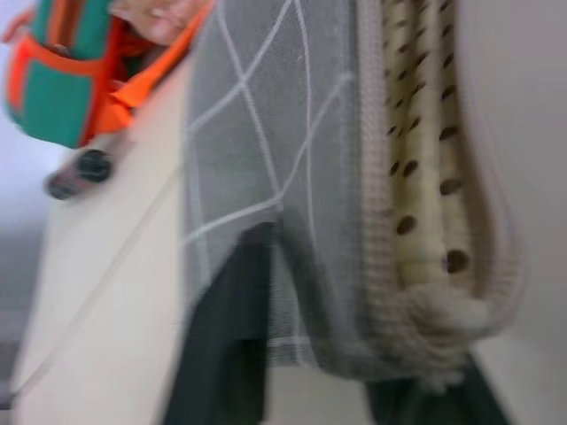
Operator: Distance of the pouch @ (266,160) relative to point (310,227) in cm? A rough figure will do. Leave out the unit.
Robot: 4
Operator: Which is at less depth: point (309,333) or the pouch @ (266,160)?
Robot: point (309,333)
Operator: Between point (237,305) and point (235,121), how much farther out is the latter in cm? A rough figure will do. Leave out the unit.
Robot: 6
